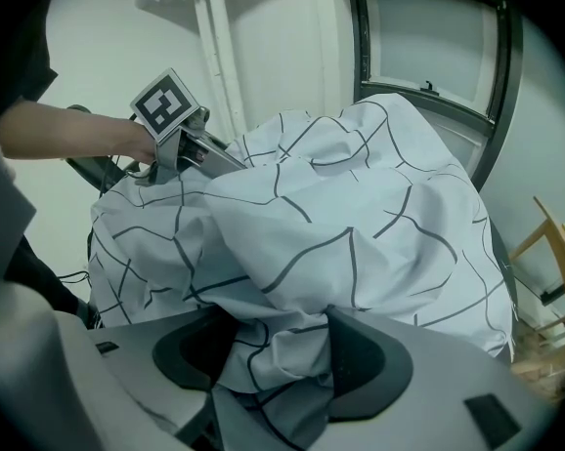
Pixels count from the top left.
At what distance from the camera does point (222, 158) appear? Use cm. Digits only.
17.0
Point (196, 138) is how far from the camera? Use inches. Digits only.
6.1
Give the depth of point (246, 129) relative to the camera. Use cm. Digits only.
95.5
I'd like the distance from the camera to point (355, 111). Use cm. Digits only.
14.5
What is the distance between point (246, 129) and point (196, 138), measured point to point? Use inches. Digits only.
39.7
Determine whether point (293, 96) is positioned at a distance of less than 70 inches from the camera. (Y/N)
Y.
